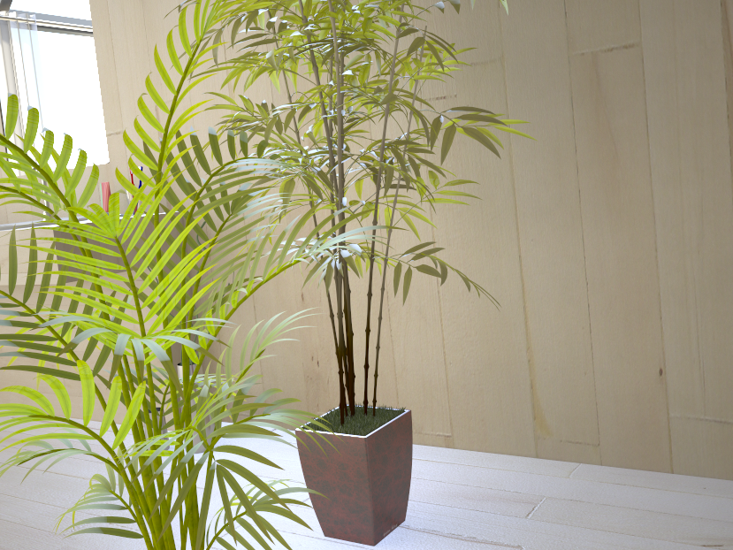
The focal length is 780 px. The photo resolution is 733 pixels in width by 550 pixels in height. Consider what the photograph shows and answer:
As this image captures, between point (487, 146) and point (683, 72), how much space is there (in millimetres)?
619

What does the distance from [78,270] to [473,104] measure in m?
1.32

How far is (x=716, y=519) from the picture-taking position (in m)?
1.75

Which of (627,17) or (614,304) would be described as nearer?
(627,17)

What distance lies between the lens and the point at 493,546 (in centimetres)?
174

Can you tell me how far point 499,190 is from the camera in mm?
2151

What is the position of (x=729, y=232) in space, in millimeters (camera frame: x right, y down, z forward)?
(866, -102, 1845)

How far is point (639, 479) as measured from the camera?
1998mm

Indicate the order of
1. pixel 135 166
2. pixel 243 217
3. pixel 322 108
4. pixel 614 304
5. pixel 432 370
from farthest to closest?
pixel 432 370 → pixel 614 304 → pixel 322 108 → pixel 243 217 → pixel 135 166

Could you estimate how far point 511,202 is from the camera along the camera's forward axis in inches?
84.2

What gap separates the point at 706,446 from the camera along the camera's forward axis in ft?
6.43

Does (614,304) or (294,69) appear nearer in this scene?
(294,69)

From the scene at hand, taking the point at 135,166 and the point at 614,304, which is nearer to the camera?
the point at 135,166

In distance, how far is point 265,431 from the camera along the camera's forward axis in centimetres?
110

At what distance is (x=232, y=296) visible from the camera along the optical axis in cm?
121

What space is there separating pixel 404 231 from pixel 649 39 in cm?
86

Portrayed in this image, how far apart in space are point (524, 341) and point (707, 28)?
3.04ft

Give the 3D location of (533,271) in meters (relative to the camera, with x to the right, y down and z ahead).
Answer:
(0.46, -0.01, 2.13)

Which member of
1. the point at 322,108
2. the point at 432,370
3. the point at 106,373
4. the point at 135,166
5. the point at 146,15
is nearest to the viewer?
the point at 135,166

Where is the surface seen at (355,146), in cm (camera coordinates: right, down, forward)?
(-3, -39, 238)

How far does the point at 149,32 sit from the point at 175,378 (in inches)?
85.3

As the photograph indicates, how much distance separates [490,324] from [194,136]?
1.11 m

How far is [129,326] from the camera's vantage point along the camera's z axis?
113 inches
